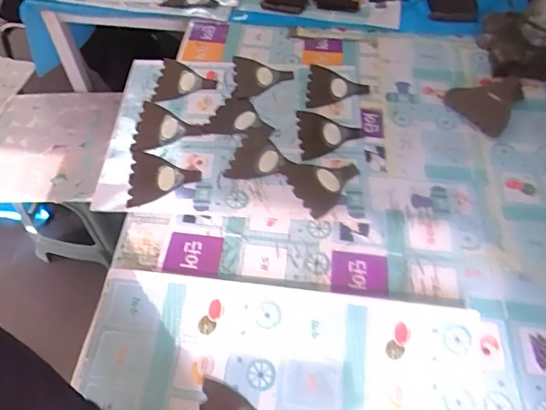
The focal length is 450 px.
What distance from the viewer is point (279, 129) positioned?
2.883 ft

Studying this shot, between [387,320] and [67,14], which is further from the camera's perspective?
[67,14]

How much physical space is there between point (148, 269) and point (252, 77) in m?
0.50

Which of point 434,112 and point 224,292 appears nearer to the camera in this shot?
point 224,292

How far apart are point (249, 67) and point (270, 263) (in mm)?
497

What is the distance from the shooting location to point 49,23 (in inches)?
46.43

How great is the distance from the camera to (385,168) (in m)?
0.82

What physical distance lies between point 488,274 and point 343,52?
0.58 meters

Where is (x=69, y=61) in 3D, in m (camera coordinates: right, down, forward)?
(-0.601, -0.424, 1.301)

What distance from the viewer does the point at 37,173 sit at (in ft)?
3.85

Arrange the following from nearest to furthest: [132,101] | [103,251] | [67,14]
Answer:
[132,101]
[67,14]
[103,251]

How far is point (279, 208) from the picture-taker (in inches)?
29.76

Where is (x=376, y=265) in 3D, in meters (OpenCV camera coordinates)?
(0.157, 0.093, 0.695)

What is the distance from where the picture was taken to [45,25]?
1.19m

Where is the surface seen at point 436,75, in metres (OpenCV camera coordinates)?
(0.333, -0.264, 0.935)

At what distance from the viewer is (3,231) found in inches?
62.17

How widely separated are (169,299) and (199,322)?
5.6cm

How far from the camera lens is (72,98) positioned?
1.34 m

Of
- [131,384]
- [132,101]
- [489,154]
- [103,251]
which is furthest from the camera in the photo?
[103,251]

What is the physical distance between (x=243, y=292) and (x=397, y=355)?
222 millimetres

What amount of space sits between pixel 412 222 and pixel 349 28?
558mm

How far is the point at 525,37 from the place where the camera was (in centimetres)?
90.4
